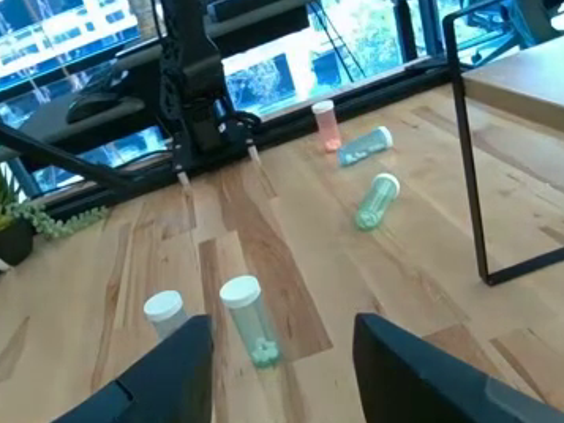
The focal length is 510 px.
**Question:** What's the along-axis gap between the gripper tips and the white cap near (240,291)? In centimeters, please.
**Answer:** 20.5 centimetres

**Question:** In the approach direction, what's the distance between the fingertips and the bottle near (384,190)? In centimeters, please.
**Answer:** 37.5 centimetres

**Question:** Does the hand's line of travel pass the white cap near (240,291) at a distance of 5 centimetres or less?
**Answer:** No

